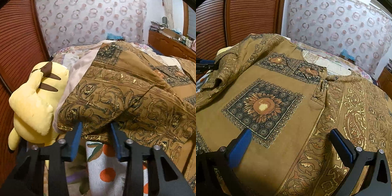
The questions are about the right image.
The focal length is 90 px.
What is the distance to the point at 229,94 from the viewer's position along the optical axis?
0.159 meters

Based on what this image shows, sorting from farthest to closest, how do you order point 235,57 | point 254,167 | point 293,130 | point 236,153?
1. point 235,57
2. point 293,130
3. point 254,167
4. point 236,153

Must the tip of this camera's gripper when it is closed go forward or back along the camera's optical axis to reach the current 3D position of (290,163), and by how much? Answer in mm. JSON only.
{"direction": "back", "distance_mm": 33}

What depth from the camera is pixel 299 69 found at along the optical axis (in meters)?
0.234

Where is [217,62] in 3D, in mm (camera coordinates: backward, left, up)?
(-176, 205, 101)

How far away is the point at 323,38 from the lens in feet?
5.219

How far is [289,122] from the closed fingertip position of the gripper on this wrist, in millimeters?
11

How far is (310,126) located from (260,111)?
8.1cm

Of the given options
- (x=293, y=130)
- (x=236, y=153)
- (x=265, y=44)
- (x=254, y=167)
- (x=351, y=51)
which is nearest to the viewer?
(x=236, y=153)

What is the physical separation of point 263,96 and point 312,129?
10.3cm

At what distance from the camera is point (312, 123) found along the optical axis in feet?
0.448

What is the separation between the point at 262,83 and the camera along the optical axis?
0.187 metres

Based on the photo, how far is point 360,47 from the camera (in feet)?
4.316

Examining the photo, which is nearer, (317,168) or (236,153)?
(236,153)

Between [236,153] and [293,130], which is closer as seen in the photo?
[236,153]

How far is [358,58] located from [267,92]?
206.9 cm

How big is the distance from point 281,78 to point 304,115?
103 mm

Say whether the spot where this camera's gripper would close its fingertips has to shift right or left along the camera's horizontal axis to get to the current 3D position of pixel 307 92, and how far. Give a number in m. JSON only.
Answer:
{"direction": "right", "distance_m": 0.030}

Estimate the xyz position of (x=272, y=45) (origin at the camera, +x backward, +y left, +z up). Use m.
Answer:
(-0.266, 0.068, 0.172)

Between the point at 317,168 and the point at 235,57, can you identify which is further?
the point at 235,57

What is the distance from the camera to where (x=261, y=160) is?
0.305 ft

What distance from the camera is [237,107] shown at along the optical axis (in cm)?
14.3

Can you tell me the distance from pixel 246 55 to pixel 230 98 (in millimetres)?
133

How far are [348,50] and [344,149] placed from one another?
2070 mm

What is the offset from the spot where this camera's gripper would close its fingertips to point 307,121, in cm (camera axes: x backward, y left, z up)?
(-1.2, -2.5, 0.7)

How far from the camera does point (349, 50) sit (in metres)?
1.498

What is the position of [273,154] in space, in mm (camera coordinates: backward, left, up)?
(-100, 26, -71)
